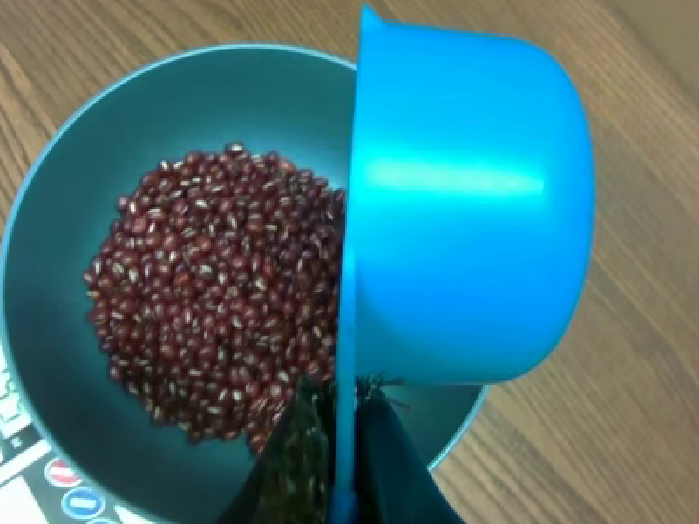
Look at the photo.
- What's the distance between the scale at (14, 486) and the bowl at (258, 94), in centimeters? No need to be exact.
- 18 centimeters
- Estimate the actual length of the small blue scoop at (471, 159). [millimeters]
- 71 millimeters
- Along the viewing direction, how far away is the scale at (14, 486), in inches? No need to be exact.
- 9 inches
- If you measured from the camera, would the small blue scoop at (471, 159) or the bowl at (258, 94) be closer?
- the small blue scoop
